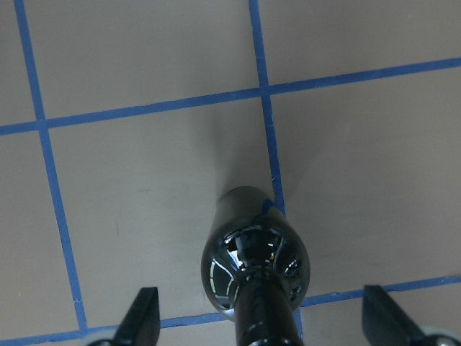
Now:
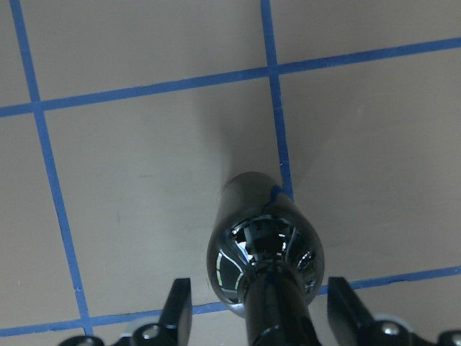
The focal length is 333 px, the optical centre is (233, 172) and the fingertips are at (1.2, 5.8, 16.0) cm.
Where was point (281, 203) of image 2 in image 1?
[271, 215]
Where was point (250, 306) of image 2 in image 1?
[239, 309]
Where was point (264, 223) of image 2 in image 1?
[254, 233]
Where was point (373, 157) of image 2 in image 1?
[361, 172]
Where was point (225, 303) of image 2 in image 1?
[219, 309]
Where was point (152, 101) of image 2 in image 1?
[151, 119]
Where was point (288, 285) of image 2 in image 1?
[274, 290]
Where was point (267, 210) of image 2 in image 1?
[257, 221]
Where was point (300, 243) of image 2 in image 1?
[287, 252]
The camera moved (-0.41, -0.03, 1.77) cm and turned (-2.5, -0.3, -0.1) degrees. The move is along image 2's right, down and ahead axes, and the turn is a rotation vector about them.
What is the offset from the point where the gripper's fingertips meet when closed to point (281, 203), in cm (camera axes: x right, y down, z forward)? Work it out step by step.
Same point in image 1: (271, 215)
Lens distortion: small
Without the rotation = (271, 215) rotated by (2.5, 0.3, 0.1) degrees = (273, 200)
Parallax in x = 273 - 281 = -8 px, too small to triangulate
Estimated depth: about 21.5 cm
Right of the camera = (x - centre x) * depth / focal length = (281 - 233) * 21.5 / 333 = 3.1 cm
Down from the camera = (y - centre y) * depth / focal length = (203 - 172) * 21.5 / 333 = 2.0 cm
From the fingertips = (right, down, depth) - fingertips = (3.1, 2.0, 21.5) - (1.2, 5.8, 16.0) = (1.9, -3.8, 5.5) cm
Between the fingers? no
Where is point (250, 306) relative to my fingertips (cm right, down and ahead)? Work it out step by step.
Same point in image 1: (239, 309)
Lens distortion: small
Without the rotation = (239, 309) rotated by (2.5, 0.3, 0.1) degrees = (240, 292)
Parallax in y = 292 - 306 = -14 px
Pixels from centre = 292 - 172 = 120 px
Depth = (focal length * move down - pixels from centre * move ahead) / parallax = (333 * (-0.03) - 120 * 1.77) / (-14) = (-9.99 - 212.4) / (-14) = -222.39 / (-14) = 15.9 cm
Right of the camera = (x - centre x) * depth / focal length = (250 - 233) * 15.9 / 333 = 0.8 cm
Down from the camera = (y - centre y) * depth / focal length = (306 - 172) * 15.9 / 333 = 6.4 cm
From the fingertips = (right, down, depth) - fingertips = (0.8, 6.4, 15.9) - (1.2, 5.8, 16.0) = (-0.4, 0.6, -0.1) cm
Between the fingers? yes
